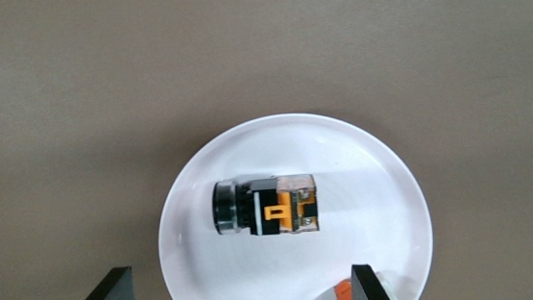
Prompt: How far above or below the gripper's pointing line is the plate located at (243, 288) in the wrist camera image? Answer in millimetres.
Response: down by 63 mm

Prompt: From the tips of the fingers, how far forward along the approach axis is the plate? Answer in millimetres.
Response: 100 mm

